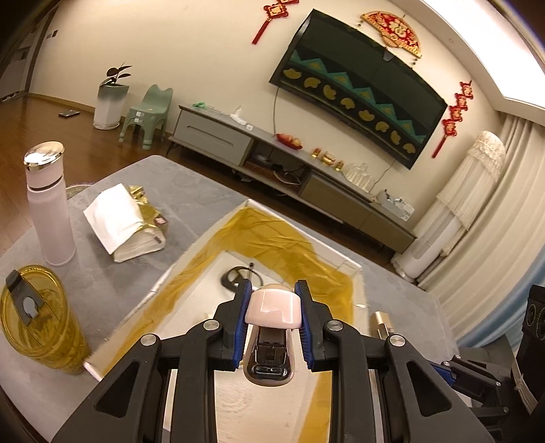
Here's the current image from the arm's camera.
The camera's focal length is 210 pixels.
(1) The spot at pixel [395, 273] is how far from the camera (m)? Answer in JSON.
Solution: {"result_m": 1.778}
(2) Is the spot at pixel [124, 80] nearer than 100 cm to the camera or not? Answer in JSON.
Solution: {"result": false}
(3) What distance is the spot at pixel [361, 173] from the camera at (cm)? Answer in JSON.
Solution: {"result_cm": 158.8}
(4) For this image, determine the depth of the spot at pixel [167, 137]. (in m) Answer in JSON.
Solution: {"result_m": 1.633}
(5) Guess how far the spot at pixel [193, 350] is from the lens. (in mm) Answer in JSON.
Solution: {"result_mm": 62}
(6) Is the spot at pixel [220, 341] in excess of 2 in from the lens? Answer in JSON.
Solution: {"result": true}
